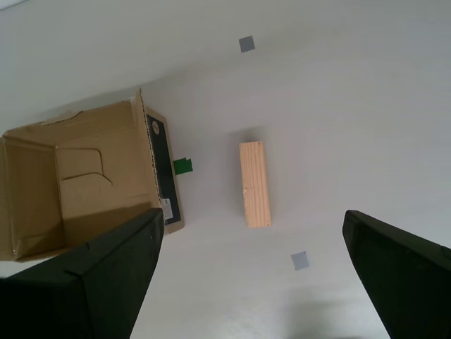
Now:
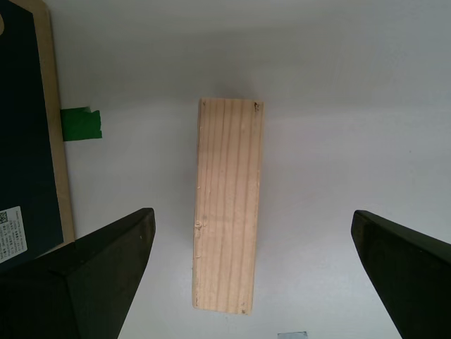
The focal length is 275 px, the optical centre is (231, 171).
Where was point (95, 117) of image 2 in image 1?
[189, 162]
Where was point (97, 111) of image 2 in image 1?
[189, 159]
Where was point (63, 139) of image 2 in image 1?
[175, 174]
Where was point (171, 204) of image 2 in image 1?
[229, 196]
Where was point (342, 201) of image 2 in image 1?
[308, 181]
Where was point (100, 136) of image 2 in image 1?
[192, 170]
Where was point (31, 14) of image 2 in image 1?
[163, 123]
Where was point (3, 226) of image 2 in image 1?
[167, 205]
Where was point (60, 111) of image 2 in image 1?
[173, 161]
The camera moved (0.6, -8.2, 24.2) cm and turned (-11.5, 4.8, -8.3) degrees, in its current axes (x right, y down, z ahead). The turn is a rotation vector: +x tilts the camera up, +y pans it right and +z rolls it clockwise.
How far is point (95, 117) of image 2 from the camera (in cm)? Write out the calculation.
In image 1: (189, 162)
Lens distortion: small
With the camera's turn undone = (189, 162) rotated by (11.5, -4.8, 8.3) degrees = (169, 97)
Disparity in x = 169 − 95 = 74 px
Pixels from centre = 169 − 231 = -62 px
Depth = (focal length × move right − pixels from centre × move ahead) / disparity = (275 × 0.6 − (-62) × 24.2) / 74 = (165 − (-1500.4)) / 74 = 1665.4 / 74 = 22.5 cm
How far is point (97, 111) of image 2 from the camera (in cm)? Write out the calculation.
In image 1: (189, 159)
Lens distortion: small
With the camera's turn undone = (189, 159) rotated by (11.5, -4.8, 8.3) degrees = (170, 94)
Disparity in x = 170 − 97 = 73 px
Pixels from centre = 170 − 231 = -61 px
Depth = (focal length × move right − pixels from centre × move ahead) / disparity = (275 × 0.6 − (-61) × 24.2) / 73 = (165 − (-1476.2)) / 73 = 1641.2 / 73 = 22.5 cm
